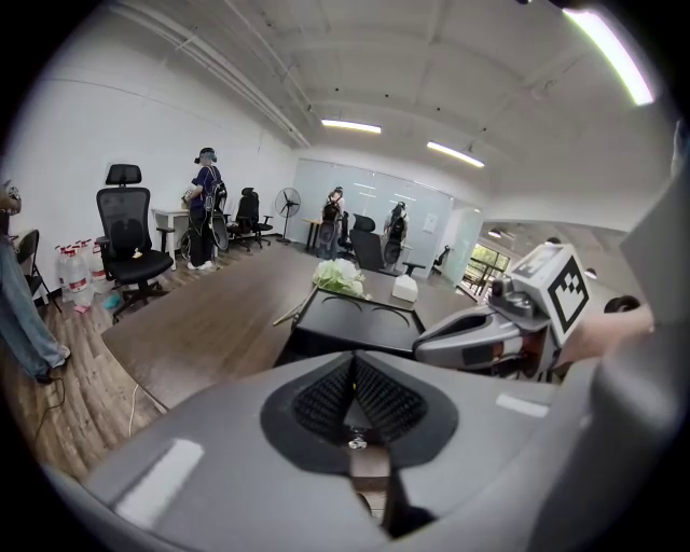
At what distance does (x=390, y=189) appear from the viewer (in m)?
3.564

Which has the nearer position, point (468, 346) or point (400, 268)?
point (468, 346)

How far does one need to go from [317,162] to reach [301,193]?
91.1 cm

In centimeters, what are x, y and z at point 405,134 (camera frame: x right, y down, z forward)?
(138.2, -333.8, 302.8)

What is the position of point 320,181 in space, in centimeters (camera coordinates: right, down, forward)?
(-68.0, -233.1, 372.9)

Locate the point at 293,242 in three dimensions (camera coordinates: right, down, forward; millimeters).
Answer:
(-1437, -858, 4157)

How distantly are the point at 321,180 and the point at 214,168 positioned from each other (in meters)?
2.722

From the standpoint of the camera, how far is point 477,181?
3.085 metres

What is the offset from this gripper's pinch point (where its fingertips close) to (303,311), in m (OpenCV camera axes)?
(-0.083, 0.010, 0.157)

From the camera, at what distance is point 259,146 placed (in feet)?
8.437

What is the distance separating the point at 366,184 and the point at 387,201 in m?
0.653

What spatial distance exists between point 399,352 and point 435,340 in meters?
0.103

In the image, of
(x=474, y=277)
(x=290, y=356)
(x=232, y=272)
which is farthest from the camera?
(x=474, y=277)

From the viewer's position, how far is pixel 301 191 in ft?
12.590

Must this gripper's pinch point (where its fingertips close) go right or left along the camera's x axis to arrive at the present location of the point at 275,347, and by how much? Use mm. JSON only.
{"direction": "left", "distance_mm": 136}

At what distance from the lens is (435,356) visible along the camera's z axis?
0.137m

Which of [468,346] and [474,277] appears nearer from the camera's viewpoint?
[468,346]

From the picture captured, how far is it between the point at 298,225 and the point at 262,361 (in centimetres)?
425.1

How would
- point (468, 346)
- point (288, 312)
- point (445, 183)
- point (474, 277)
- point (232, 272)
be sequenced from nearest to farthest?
point (468, 346) < point (288, 312) < point (232, 272) < point (445, 183) < point (474, 277)

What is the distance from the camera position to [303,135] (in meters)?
3.195

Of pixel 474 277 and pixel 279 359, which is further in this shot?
pixel 474 277

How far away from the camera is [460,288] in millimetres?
3808

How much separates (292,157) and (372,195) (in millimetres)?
2418

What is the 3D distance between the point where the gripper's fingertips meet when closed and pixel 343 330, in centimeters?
15.4

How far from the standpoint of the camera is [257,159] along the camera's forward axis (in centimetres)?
266.7

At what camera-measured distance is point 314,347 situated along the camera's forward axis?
0.251 m

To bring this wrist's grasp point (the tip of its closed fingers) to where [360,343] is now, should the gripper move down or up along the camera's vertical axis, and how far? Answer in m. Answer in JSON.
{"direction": "down", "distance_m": 0.055}
